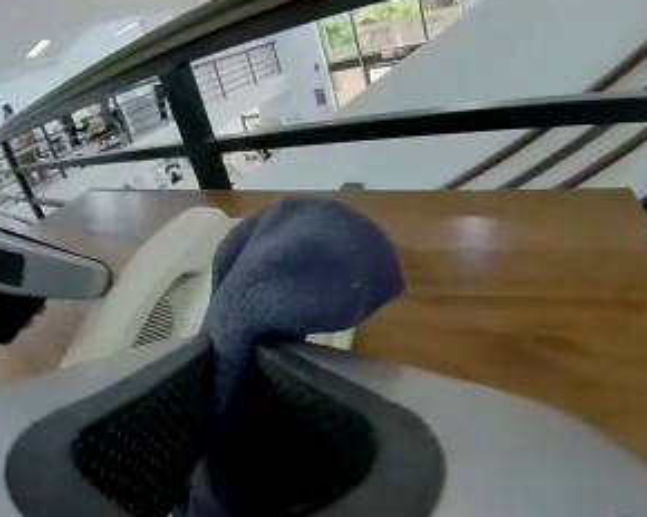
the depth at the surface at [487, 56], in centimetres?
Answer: About 152.7 centimetres.
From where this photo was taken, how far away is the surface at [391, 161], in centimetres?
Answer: About 212.6 centimetres.
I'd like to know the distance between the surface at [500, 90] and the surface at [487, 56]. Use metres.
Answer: About 0.182 metres.
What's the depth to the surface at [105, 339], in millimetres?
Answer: About 180 millimetres.
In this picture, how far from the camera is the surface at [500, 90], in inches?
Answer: About 62.3 inches.
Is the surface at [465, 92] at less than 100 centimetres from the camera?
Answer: No.
